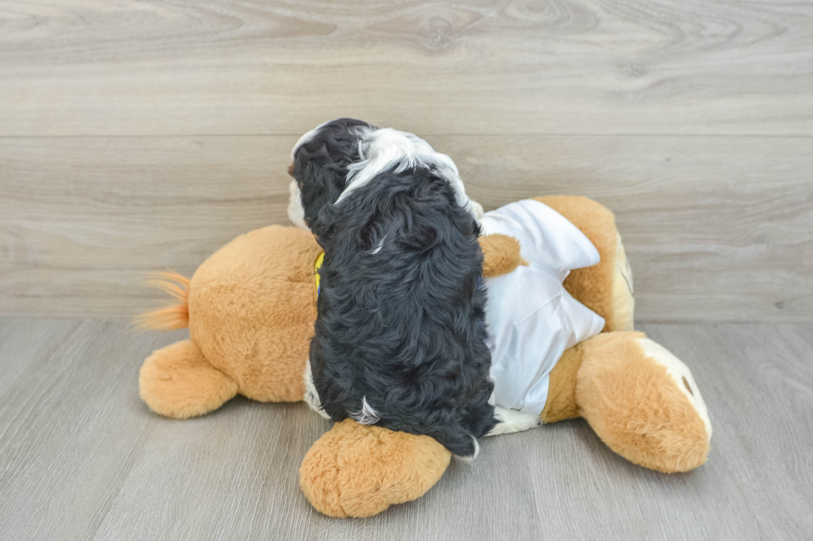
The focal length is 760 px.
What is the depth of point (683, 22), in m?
0.680
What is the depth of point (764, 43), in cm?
68.6
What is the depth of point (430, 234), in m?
0.538
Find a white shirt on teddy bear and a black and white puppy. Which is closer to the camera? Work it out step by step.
White shirt on teddy bear: pixel (534, 302), depth ≈ 62.3 cm
Black and white puppy: pixel (393, 285), depth ≈ 53.5 cm
Compare the depths: 53.5 < 62.3
Closer: black and white puppy
